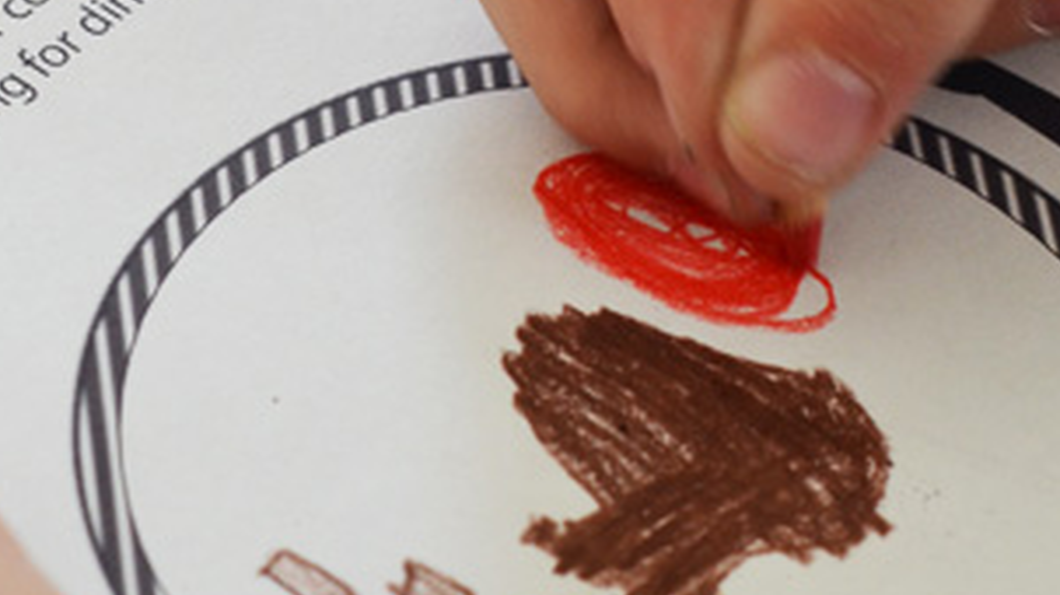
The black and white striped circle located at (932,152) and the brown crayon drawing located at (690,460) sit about 0.039 m from each other.
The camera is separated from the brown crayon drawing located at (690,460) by 0.358 m.
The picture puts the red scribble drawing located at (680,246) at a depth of 0.373 m.
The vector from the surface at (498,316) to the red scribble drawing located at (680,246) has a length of 0.018 m.
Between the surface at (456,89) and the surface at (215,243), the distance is 0.028 m.
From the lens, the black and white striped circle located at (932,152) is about 0.379 m away.
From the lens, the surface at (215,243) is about 0.368 m away.
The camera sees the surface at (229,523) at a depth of 0.352 m.
